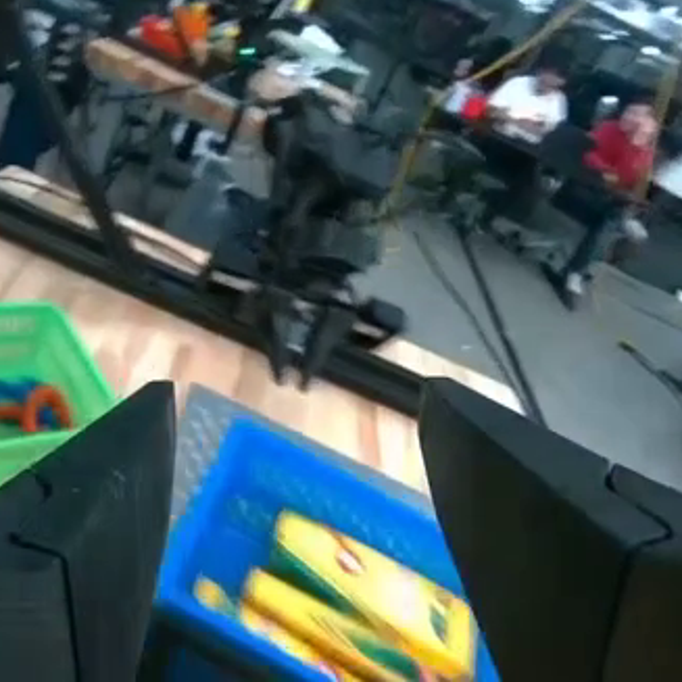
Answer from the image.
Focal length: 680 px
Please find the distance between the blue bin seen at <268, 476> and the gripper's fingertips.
Roughly 22.5 cm.
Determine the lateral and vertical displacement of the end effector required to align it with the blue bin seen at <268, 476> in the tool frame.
0.2 cm to the left and 13.5 cm down.
